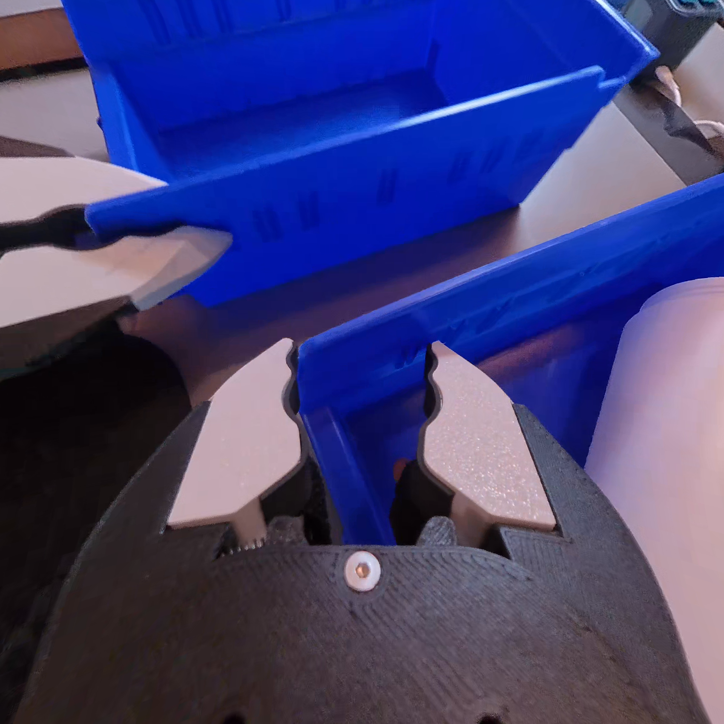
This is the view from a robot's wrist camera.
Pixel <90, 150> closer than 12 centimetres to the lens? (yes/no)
no
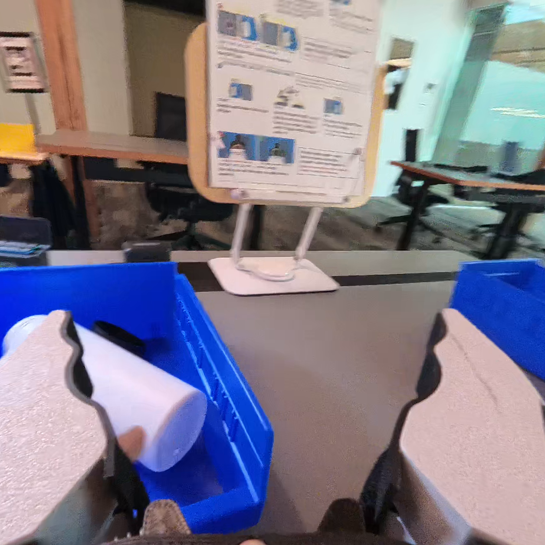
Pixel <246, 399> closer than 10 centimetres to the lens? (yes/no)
no
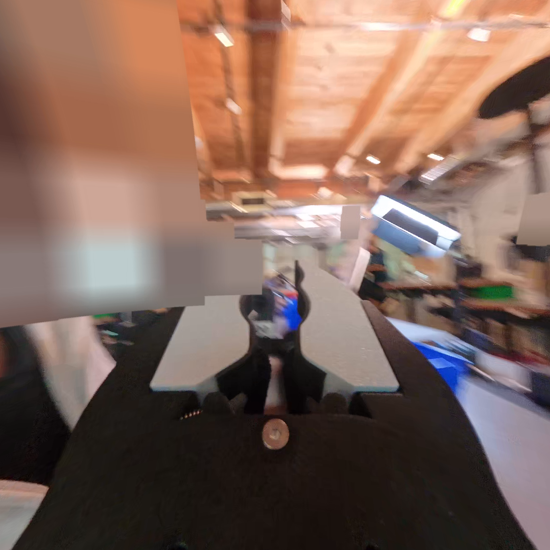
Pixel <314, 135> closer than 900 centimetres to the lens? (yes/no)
yes
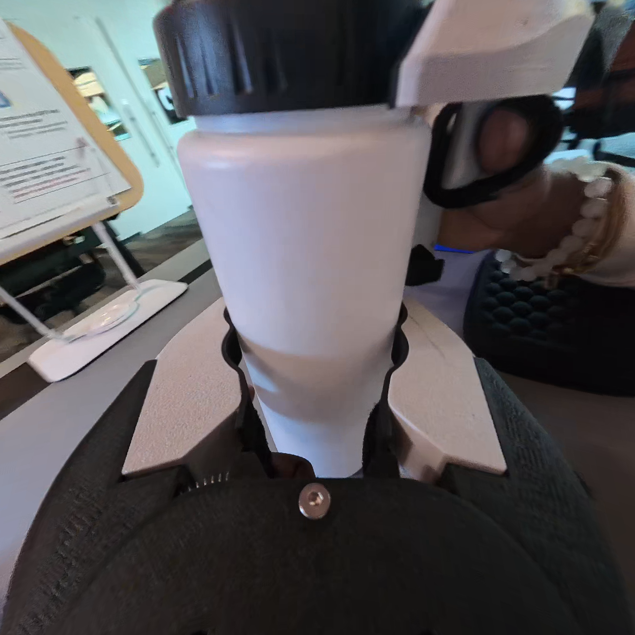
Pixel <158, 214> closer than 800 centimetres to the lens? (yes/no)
yes
